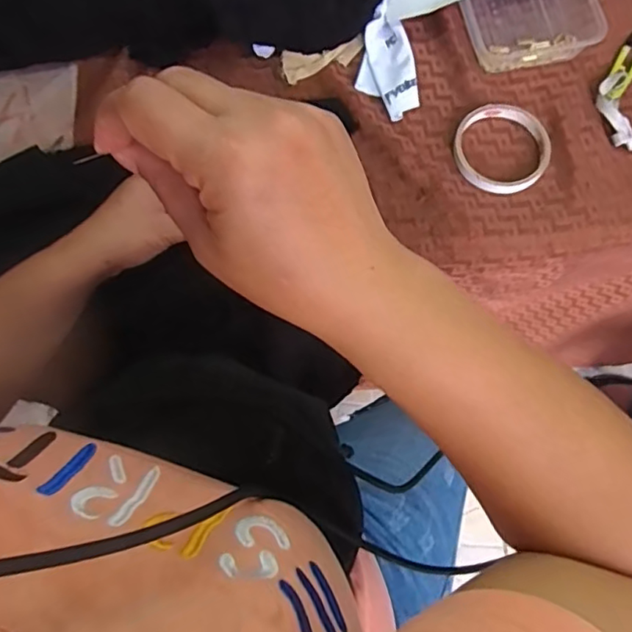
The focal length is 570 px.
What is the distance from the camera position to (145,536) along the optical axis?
0.685 feet

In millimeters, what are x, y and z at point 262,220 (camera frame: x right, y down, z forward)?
(-18, -32, 192)

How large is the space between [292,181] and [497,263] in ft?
1.16

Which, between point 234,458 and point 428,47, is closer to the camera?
point 234,458

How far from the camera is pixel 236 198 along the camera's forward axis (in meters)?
0.19

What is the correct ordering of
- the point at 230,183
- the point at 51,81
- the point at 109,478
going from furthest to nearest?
the point at 51,81 → the point at 109,478 → the point at 230,183

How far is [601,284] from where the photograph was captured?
68.5cm

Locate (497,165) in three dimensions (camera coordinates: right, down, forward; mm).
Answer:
(164, -136, 516)

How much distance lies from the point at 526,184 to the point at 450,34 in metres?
0.17

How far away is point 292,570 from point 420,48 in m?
0.50

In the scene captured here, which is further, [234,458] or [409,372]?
[234,458]

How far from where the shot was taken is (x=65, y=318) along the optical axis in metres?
0.43

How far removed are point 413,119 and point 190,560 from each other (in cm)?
43.0

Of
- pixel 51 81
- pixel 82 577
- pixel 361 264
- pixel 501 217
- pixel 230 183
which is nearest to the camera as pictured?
pixel 230 183

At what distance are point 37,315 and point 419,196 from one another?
32.4 cm

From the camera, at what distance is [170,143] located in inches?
7.33

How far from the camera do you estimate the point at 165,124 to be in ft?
0.60

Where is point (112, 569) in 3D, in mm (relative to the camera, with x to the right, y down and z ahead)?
(-87, 109, 244)

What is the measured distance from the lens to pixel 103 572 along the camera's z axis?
0.795ft

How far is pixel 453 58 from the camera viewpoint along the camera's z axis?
548mm

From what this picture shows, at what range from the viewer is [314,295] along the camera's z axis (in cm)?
20.8

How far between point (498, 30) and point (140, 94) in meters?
0.49
